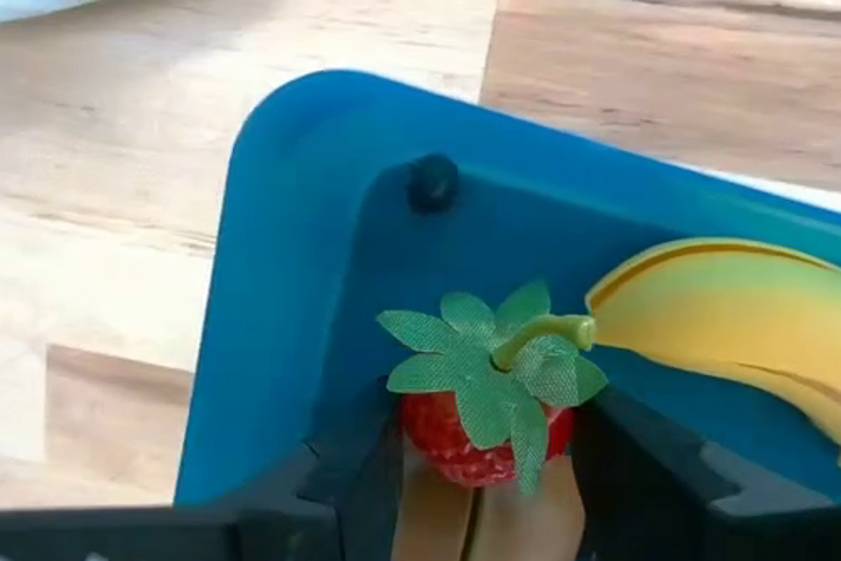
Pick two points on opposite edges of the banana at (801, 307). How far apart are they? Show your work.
Physical span ≈ 3.3 cm
Edges: (761, 387), (825, 262)
Span in pixels = √((825 − 761)² + (387 − 262)²) = 140 px
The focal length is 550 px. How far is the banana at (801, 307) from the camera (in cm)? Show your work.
Depth = focal length × physical span / span in pixels = 550 × 3.3 / 140 = 13.0 cm
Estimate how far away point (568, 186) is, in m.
0.146
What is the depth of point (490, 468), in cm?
9.3
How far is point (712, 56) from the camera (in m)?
0.140
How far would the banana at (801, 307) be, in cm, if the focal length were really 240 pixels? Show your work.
Depth = focal length × physical span / span in pixels = 240 × 3.3 / 140 = 5.7 cm
